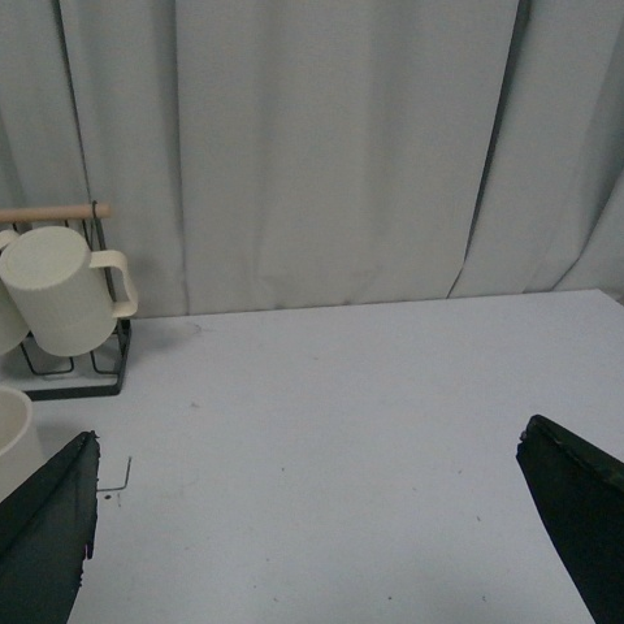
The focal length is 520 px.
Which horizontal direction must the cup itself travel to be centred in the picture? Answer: right
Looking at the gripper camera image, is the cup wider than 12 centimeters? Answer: No
